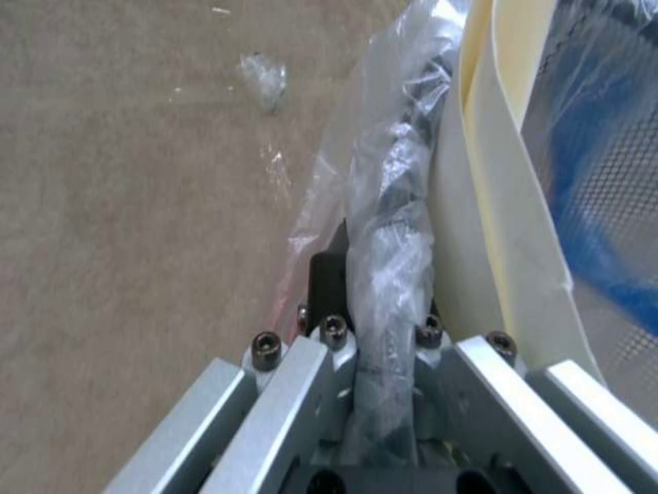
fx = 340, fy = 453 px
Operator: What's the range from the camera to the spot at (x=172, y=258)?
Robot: about 20.1 inches
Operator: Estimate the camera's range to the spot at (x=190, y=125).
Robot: about 24.0 inches
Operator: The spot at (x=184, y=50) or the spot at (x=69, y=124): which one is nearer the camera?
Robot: the spot at (x=69, y=124)
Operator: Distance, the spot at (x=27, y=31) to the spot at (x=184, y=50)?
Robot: about 9.5 inches
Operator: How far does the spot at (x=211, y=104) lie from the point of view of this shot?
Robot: about 25.4 inches
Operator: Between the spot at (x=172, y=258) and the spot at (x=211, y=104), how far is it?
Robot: about 10.1 inches
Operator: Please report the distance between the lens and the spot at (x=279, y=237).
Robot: about 23.7 inches
